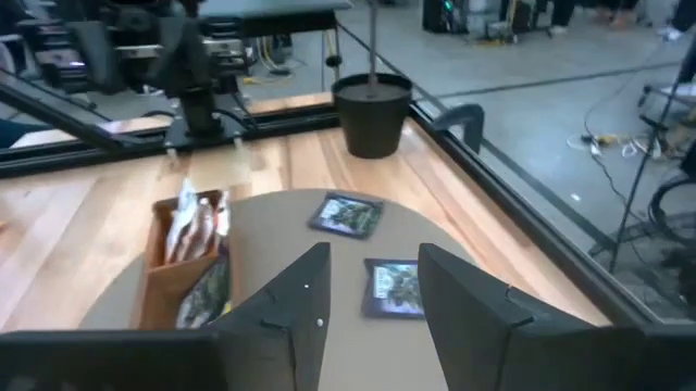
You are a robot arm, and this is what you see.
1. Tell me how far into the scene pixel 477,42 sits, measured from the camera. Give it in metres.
4.068 m from the camera.
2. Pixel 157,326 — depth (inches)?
I'd estimate 11.8 in.
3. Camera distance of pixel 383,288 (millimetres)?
It's roughly 326 mm from the lens.
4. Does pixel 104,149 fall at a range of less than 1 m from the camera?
Yes
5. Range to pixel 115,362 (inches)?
1.4 in from the camera.
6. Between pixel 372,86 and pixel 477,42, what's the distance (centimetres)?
420.1 cm or so.
